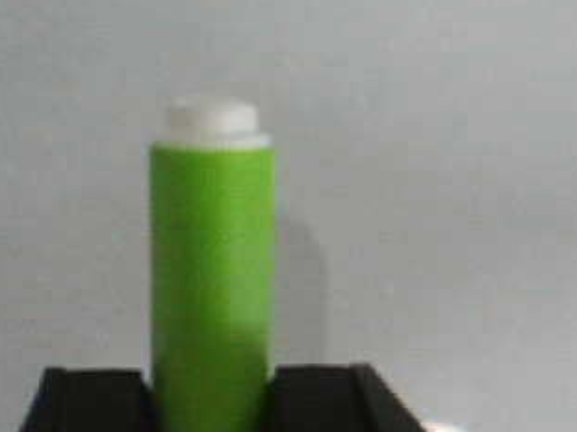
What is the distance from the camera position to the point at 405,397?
0.481ft

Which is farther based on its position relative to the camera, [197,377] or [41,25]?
[41,25]

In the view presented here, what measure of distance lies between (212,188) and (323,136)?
4.2 centimetres

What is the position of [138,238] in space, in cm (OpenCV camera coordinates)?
(-2.3, 0.3, 13.9)

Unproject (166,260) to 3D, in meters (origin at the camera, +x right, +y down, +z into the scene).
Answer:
(-0.014, 0.005, 0.103)

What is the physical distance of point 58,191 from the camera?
136mm

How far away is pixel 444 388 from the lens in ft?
0.48

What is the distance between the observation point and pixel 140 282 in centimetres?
14.0

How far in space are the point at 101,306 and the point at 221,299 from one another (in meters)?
0.04

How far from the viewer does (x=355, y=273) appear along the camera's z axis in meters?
0.14

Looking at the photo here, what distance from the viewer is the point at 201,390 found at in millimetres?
105

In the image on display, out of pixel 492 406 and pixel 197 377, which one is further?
pixel 492 406

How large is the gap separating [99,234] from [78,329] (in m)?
0.02

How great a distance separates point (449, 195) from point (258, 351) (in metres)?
0.05

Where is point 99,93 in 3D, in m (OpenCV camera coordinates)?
(-0.028, -0.018, 0.134)

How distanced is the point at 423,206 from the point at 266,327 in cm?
4.3

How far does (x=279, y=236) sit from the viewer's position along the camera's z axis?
14.1cm

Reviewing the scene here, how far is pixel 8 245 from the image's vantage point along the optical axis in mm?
138

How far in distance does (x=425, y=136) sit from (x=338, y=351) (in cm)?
3.6

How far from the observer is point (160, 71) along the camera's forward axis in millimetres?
135

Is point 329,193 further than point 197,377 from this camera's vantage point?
Yes
